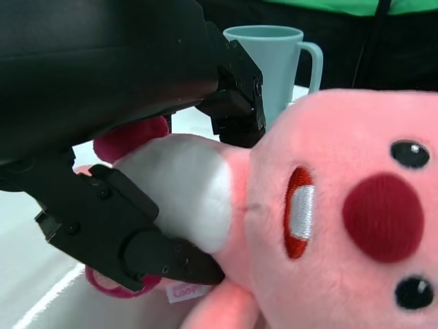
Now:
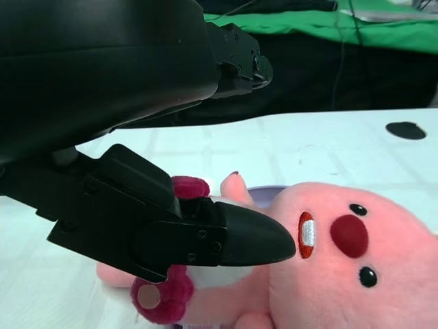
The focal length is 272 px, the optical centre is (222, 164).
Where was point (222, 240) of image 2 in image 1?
moved
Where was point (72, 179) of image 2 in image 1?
on the gripper
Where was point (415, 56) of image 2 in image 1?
out of view
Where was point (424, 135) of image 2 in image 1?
out of view
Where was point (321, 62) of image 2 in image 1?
out of view
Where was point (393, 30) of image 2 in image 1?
out of view
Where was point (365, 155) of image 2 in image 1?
out of view
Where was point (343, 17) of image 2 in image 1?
out of view
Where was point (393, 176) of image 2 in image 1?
out of view
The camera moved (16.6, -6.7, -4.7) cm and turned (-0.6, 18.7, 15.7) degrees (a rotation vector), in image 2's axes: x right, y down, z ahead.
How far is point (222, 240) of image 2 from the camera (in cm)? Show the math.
Same point in image 1: it moved, so can't triangulate
Depth by eye ≈ 9.8 cm
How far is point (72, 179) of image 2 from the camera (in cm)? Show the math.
Same point in image 1: it moves with the camera, so can't triangulate
Depth by eye ≈ 7.8 cm
